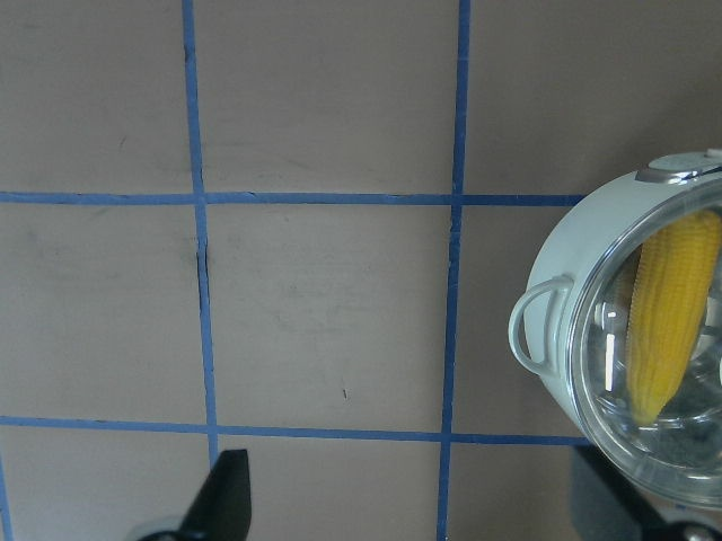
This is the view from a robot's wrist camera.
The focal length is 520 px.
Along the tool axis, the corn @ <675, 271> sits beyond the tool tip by 23.4 cm.
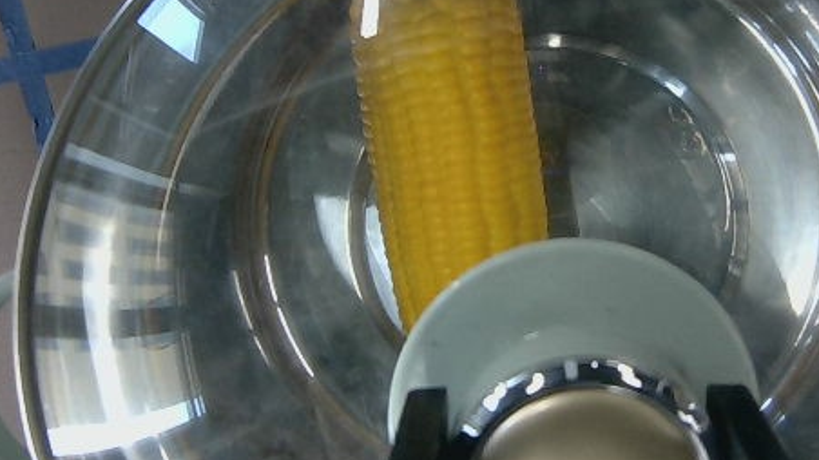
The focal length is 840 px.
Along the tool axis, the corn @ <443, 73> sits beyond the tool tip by 7.1 cm.
